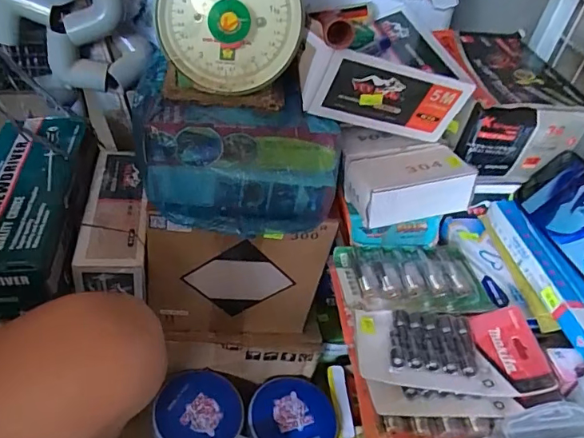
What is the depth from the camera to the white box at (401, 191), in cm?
49.6
